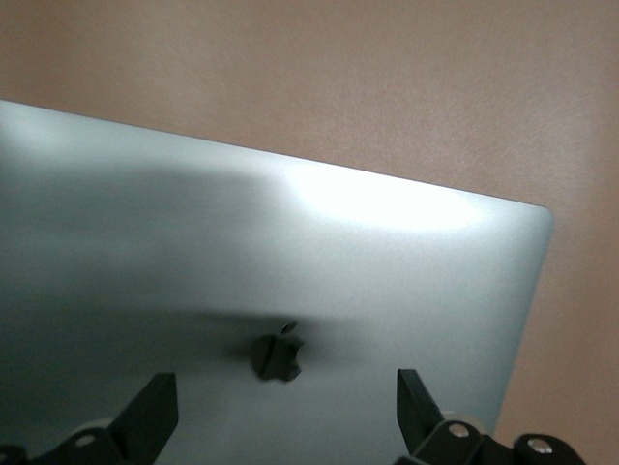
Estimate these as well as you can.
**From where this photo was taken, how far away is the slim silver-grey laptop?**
~19.1 centimetres.

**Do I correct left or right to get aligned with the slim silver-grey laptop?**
Left.

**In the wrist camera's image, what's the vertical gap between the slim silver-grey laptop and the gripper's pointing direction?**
5.2 centimetres up.

